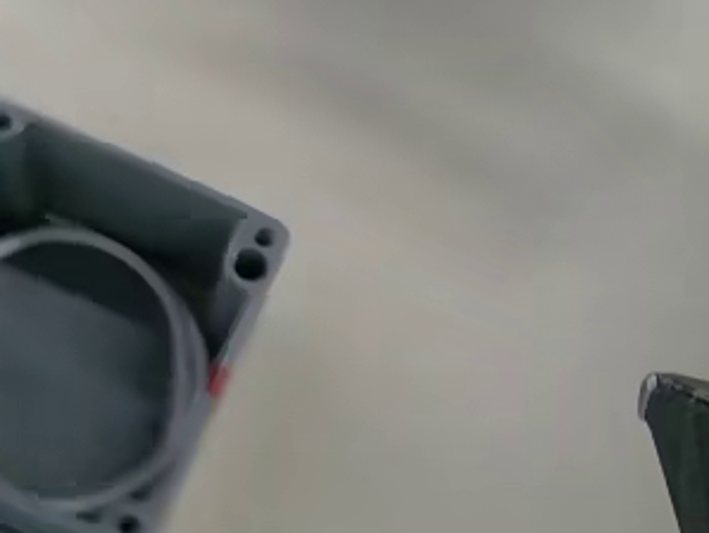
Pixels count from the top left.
Question: Range to the point at (127,503)?
Answer: Roughly 0.183 m.

Question: Point to the box, then give the depth in metres.
Answer: (74,346), 0.213 m

Question: Find the depth of the point at (91,441).
Answer: Roughly 0.204 m.

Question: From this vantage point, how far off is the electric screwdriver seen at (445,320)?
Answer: No electric screwdriver in this image.

